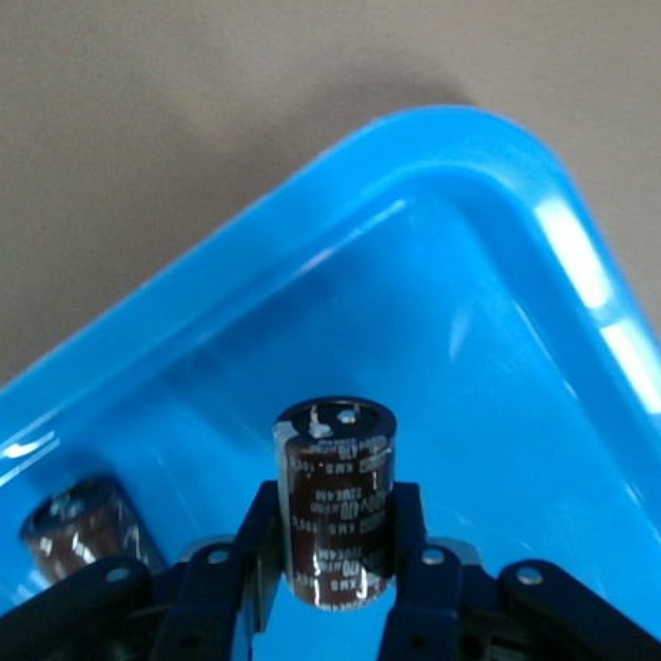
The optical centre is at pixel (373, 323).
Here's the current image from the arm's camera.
how far is the dark electrolytic capacitor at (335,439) from the camera along each axis (x right, y down, z forward)? give three numbers in meters.
Answer: -0.009, 0.026, 0.126
